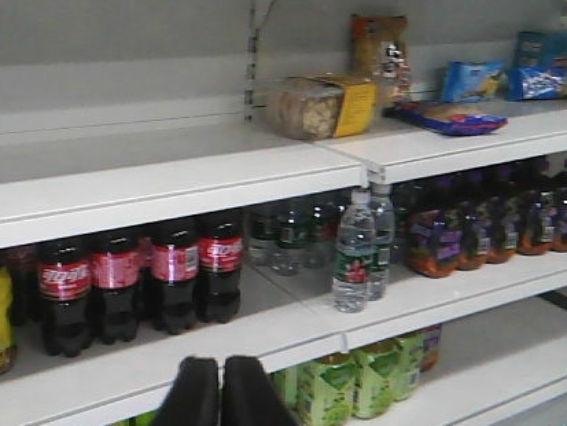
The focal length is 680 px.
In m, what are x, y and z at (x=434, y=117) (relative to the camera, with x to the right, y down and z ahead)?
(0.267, -0.170, 1.255)

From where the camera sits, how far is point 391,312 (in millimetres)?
1229

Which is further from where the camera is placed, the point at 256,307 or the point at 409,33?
the point at 409,33

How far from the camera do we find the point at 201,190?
2.956 ft

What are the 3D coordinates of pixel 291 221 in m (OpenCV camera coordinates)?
(0.015, 0.018, 1.328)

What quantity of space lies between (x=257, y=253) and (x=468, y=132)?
461mm

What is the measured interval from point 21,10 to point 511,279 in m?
1.02

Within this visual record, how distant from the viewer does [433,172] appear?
3.647ft

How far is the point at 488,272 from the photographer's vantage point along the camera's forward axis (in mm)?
1418

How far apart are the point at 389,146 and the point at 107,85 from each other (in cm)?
48.2

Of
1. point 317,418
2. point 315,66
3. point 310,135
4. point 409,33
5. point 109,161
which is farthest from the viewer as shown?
point 409,33

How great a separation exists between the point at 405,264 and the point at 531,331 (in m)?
0.49

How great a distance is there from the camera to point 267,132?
3.991ft

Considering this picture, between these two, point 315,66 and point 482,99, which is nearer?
point 315,66

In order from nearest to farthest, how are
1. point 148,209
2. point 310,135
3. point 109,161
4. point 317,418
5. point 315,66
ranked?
1. point 148,209
2. point 109,161
3. point 310,135
4. point 317,418
5. point 315,66

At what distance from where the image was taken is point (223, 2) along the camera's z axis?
1200 millimetres

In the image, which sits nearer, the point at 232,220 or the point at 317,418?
the point at 232,220

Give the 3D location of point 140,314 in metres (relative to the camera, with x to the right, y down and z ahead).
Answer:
(-0.234, 0.166, 1.094)

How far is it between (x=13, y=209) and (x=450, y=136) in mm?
766

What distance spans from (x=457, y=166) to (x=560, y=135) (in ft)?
0.85

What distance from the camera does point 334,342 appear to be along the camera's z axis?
1151 mm

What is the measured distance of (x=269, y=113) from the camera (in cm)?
123.1

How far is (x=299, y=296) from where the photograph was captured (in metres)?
1.27
